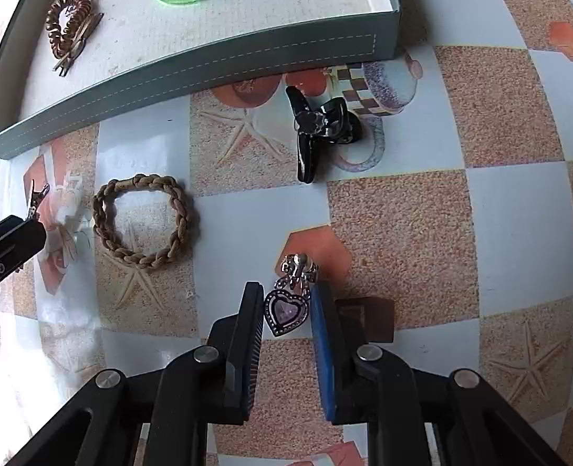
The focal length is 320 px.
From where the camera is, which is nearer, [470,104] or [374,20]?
[374,20]

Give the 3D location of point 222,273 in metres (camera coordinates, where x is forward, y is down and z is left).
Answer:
(0.143, 0.019, 0.028)

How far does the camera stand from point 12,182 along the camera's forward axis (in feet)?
0.585

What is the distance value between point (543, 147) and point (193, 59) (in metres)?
0.171

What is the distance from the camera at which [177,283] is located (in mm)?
146

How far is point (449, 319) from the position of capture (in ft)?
0.405

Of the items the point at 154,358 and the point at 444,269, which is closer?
the point at 444,269

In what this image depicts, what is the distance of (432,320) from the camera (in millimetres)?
125

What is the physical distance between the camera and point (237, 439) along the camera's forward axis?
13.6 centimetres

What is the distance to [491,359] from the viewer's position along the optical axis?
11.8 centimetres

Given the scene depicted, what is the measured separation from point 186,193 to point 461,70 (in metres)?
0.149

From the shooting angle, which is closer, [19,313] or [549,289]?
[549,289]

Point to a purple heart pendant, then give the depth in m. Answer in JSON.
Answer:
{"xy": [287, 311], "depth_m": 0.121}

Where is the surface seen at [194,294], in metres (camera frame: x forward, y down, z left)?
(0.145, 0.029, 0.043)

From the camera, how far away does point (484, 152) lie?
124 millimetres

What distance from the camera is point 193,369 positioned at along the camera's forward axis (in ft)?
0.234

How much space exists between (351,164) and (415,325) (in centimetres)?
7.5

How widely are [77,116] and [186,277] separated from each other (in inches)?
4.45
